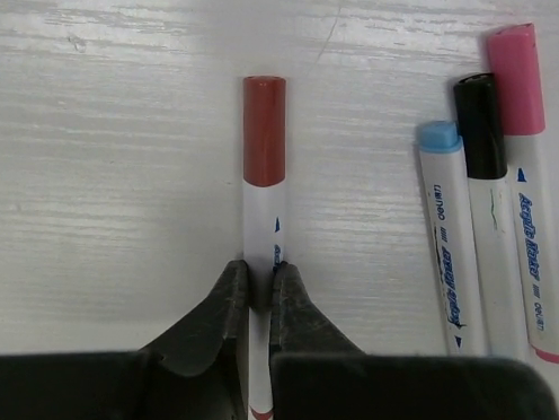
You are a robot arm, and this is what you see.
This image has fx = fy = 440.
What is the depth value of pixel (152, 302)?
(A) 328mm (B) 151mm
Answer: B
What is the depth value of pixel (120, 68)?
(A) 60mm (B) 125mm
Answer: B
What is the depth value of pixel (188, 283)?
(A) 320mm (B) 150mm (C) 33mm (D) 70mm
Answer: B
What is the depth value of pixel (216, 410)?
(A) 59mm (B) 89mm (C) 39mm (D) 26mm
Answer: A
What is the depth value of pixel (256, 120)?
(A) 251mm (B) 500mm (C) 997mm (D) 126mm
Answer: D
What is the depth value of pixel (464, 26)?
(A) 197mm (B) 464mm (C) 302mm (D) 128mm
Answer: D
